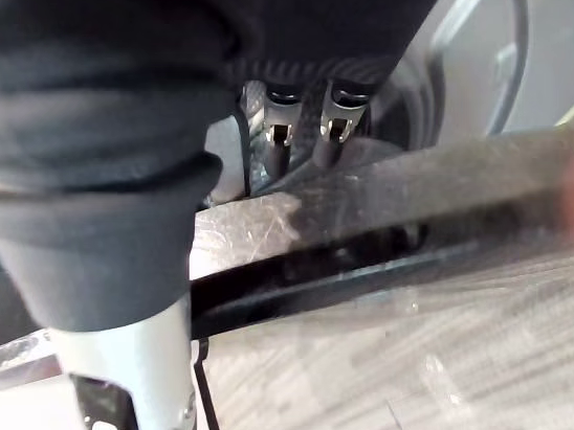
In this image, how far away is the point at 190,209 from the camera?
2.25 inches

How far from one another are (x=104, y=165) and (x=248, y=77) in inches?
1.34

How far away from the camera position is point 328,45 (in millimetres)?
63

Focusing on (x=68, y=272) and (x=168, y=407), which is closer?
(x=68, y=272)

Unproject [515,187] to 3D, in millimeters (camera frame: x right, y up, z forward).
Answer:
(76, 9, 109)

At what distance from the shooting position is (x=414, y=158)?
0.120 meters

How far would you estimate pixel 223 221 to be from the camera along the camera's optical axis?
0.118 m

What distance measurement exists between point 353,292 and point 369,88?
6.5cm

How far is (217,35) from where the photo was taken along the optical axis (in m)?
0.046

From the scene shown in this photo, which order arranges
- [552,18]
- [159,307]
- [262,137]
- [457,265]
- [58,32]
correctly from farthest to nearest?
[552,18] > [262,137] > [457,265] > [159,307] > [58,32]

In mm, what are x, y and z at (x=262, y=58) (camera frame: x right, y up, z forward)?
(-5, 30, 60)

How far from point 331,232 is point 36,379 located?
142 mm

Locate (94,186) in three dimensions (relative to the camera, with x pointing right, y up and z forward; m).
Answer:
(-0.028, 0.004, 0.045)

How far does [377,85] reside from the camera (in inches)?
3.50

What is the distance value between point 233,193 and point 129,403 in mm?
93

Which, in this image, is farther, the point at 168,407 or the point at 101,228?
the point at 168,407

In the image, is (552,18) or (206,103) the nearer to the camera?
(206,103)

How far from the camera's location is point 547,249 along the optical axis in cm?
10.5

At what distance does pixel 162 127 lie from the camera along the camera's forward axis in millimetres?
46

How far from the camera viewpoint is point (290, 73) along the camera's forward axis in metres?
0.069

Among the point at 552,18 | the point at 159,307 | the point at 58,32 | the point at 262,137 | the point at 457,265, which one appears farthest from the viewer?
the point at 552,18

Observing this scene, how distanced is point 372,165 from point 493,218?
1.72 inches
